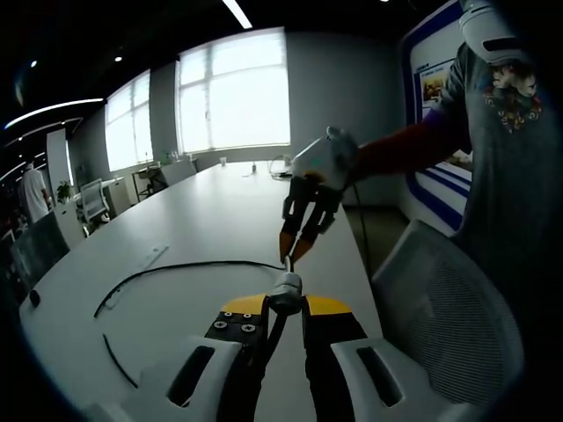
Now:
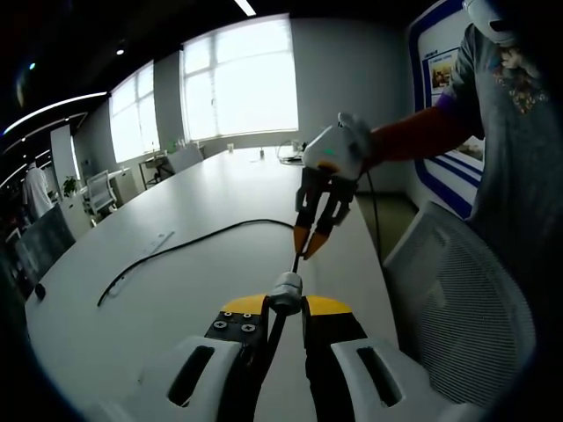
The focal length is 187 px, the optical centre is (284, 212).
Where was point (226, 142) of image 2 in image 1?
[219, 156]
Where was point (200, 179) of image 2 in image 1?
[193, 193]
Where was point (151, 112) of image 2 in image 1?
[146, 121]
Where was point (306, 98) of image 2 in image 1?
[299, 113]
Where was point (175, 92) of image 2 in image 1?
[170, 103]
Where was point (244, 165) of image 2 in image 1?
[237, 180]
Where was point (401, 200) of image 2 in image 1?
[392, 213]
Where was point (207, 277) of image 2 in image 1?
[201, 292]
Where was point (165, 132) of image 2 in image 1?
[159, 143]
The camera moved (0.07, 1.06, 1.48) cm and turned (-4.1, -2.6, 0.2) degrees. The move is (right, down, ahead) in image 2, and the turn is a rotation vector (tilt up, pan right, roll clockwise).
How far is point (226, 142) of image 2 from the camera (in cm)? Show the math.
Match in image 1: (219, 156)
Lens distortion: too large to triangulate
Depth by eye ≈ 251.8 cm
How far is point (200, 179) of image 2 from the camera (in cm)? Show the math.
Match in image 1: (193, 193)
Lens distortion: too large to triangulate
Depth by eye ≈ 101.9 cm
